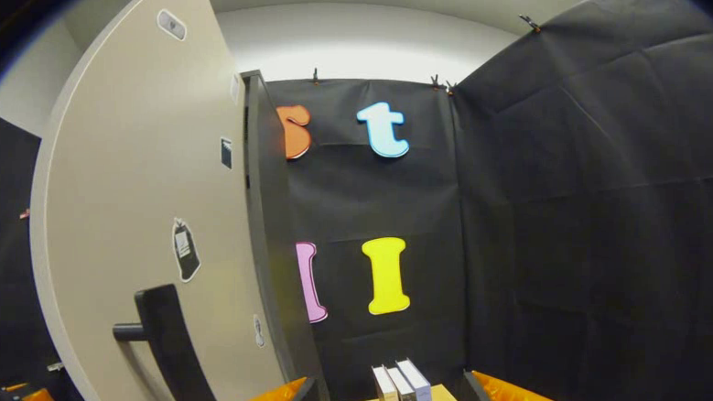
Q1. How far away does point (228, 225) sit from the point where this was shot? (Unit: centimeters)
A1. Depth: 30.7 centimeters.

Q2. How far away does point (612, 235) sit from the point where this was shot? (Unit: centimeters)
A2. Depth: 43.9 centimeters.

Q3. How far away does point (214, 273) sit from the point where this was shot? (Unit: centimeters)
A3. Depth: 24.7 centimeters.

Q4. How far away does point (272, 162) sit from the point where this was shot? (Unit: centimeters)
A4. Depth: 51.2 centimeters.

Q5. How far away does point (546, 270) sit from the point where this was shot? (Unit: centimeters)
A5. Depth: 62.8 centimeters.

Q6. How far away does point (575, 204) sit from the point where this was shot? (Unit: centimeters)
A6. Depth: 55.3 centimeters.

